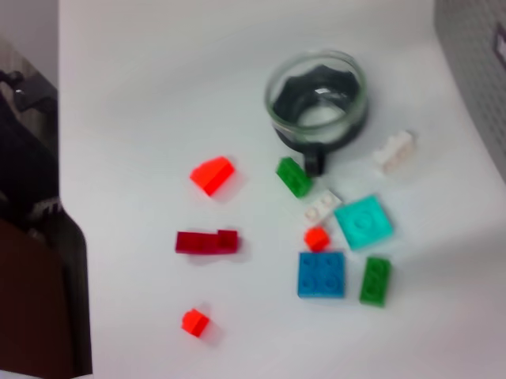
Q1. How much is the width of the teal square block @ x=364, y=223? Answer in millimetres. Digits only.
A1. 31

Q2. What is the maximum extent of the white block @ x=399, y=146? Answer in millimetres. Digits only.
A2. 33

Q3. gripper aperture needed for the white block @ x=399, y=146? Answer in millimetres. Digits only.
A3. 19

Q4. The small green plastic block @ x=290, y=173 is how far from the camera? Answer in millimetres. Digits only.
A4. 367

Q5. From where this photo was taken, how far away is the teal square block @ x=364, y=223? Answer in millimetres. Digits only.
A5. 338

